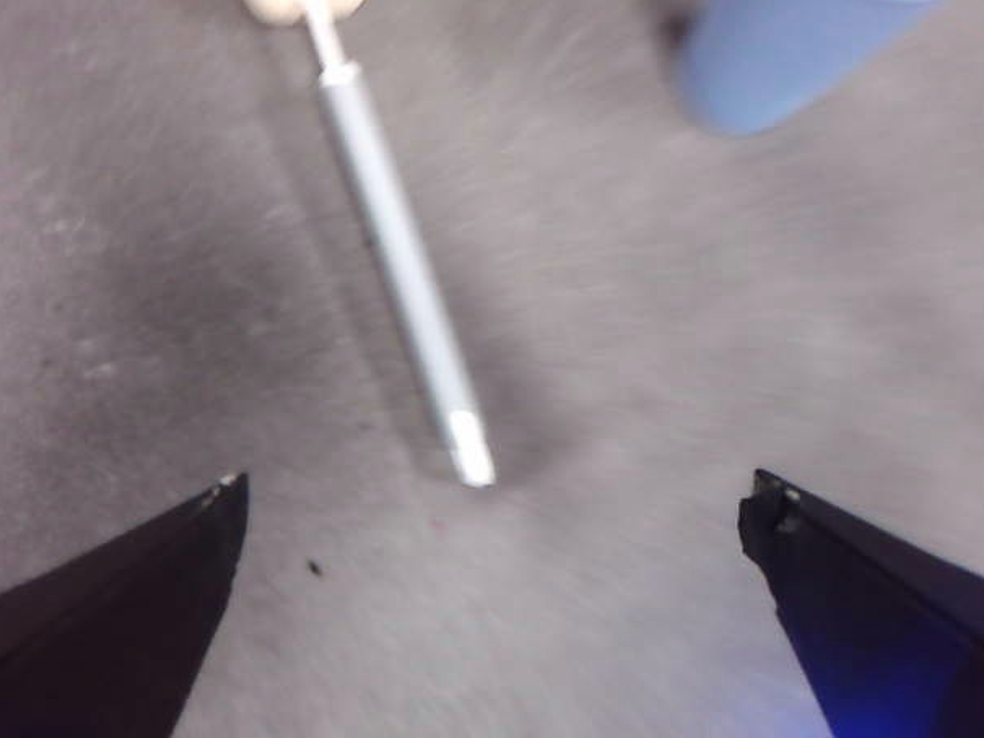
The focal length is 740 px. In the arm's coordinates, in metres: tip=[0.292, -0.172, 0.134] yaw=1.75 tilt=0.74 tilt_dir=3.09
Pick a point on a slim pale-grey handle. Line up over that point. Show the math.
Slim pale-grey handle: at (366, 160)
Spot straight below the gripper: (425, 559)
Gap right in the image ≈ -0.028 m
Gap up in the image ≈ 0.144 m
Image right, in the arm's axes = (cos(yaw), sin(yaw)) = (cos(1.75), sin(1.75)) = (-0.178, 0.984)
Image up, in the arm's axes = (-sin(yaw), cos(yaw)) = (-0.984, -0.178)
Move = gap right × image right + gap up × image up = -0.028 × (-0.178, 0.984) + 0.144 × (-0.984, -0.178) = (-0.137, -0.053) m
Goal = tip + move = (0.292, -0.172) + (-0.137, -0.053) = (0.155, -0.225) m
Length of the move = √((-0.137)² + (-0.053)²) = 0.147 m
Lined up to begin with (within 0.02 m)? 0.147 ≥ 0.02, so no
